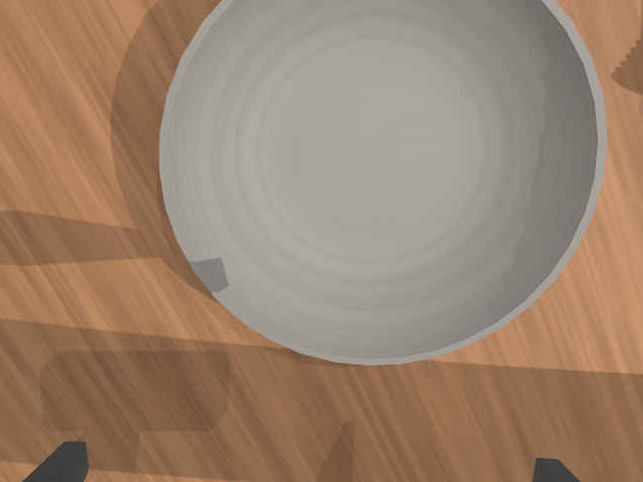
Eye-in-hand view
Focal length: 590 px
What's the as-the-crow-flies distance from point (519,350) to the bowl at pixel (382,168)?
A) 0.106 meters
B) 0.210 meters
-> A
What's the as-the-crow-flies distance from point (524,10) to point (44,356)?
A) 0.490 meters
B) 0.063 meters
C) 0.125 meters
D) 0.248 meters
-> D
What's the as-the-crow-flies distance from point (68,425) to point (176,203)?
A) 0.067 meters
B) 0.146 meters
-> B
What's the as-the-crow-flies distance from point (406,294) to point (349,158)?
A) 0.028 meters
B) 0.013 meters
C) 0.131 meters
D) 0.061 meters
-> D
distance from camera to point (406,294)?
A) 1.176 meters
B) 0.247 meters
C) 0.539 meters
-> B
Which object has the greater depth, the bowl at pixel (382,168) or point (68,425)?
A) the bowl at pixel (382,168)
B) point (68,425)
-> B
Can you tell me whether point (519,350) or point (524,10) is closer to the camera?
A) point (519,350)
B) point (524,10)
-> B
